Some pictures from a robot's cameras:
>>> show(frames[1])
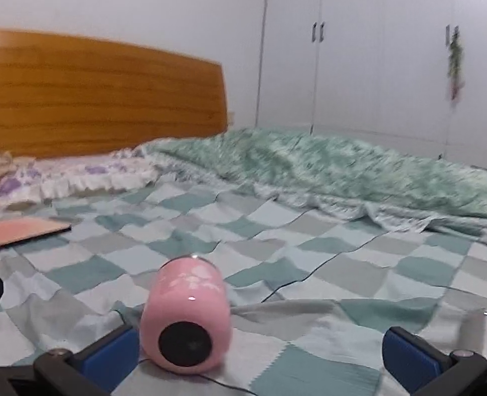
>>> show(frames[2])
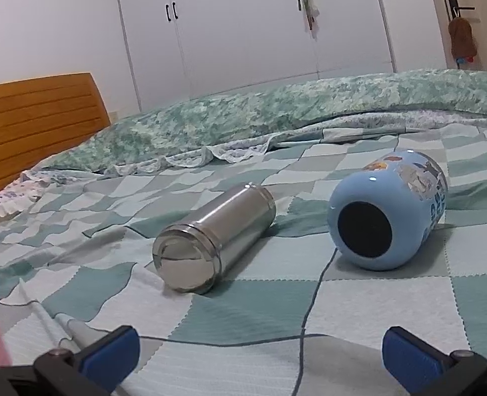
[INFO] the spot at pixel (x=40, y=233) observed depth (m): 0.7
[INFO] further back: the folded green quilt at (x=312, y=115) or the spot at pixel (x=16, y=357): folded green quilt at (x=312, y=115)
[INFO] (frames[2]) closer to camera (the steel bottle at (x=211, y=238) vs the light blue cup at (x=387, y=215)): light blue cup
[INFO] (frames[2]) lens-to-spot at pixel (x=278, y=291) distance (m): 0.3
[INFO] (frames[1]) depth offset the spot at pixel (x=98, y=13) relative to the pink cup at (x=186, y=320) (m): 1.2
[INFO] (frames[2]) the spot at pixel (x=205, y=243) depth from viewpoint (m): 0.3
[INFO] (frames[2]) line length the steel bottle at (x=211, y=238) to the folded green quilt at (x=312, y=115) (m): 0.7
